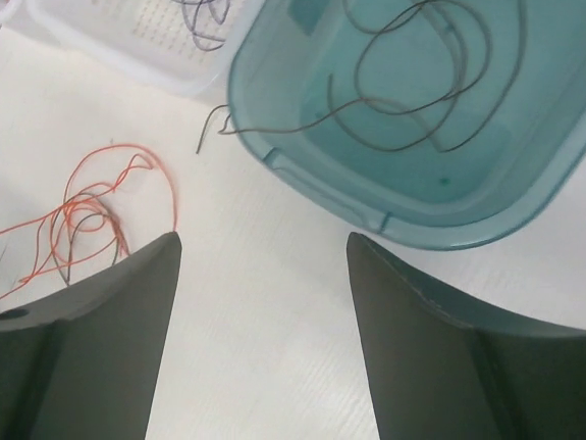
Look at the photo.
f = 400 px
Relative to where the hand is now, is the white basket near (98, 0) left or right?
left
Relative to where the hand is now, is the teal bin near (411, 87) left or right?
right
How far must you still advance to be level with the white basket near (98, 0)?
~38.0 centimetres
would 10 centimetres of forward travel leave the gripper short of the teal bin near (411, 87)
yes
